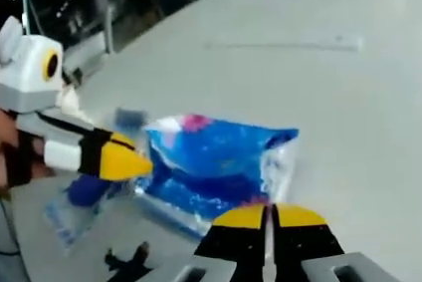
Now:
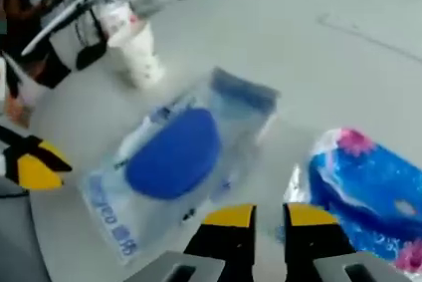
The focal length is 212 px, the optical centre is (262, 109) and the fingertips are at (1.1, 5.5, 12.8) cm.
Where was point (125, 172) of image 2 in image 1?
[68, 195]
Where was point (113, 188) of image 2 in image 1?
[60, 206]
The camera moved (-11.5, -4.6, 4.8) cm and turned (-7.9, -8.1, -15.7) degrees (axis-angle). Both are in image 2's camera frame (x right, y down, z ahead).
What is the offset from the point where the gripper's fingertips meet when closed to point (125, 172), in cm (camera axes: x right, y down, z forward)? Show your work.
Match in image 1: (68, 195)
Lens distortion: large, but it mostly cancels out here
Corrected for the turn = (68, 195) rotated by (7.9, 8.1, 15.7) degrees = (111, 112)
Shift in y = 112 - 172 = -60 px
Pixels from centre = 112 - 109 = 3 px
Depth = (focal length · move down - pixels from centre · move ahead) / shift = (212 · (-4.6) - 3 · 4.8) / (-60) = (-975.2 - 14.4) / (-60) = -989.6 / (-60) = 16.5 cm
Right of the camera ≈ -13.1 cm
Down from the camera ≈ 6.0 cm
Offset = (right, down, depth) - fingertips = (-13.1, 6.0, 16.5) - (1.1, 5.5, 12.8) = (-14.2, 0.5, 3.7) cm
Is that point where the fingertips would close? no
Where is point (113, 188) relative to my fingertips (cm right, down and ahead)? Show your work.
Match in image 1: (60, 206)
Lens distortion: large, but it mostly cancels out here
Corrected for the turn = (60, 206) rotated by (7.9, 8.1, 15.7) degrees = (104, 119)
Shift in y = 119 - 188 = -69 px
Pixels from centre = 119 - 109 = 10 px
Depth = (focal length · move down - pixels from centre · move ahead) / shift = (212 · (-4.6) - 10 · 4.8) / (-69) = (-975.2 - 48) / (-69) = -1023.2 / (-69) = 14.8 cm
Right of the camera ≈ -13.6 cm
Down from the camera ≈ 7.2 cm
Offset = (right, down, depth) - fingertips = (-13.6, 7.2, 14.8) - (1.1, 5.5, 12.8) = (-14.7, 1.7, 2.0) cm
Is that point where the fingertips would close? no
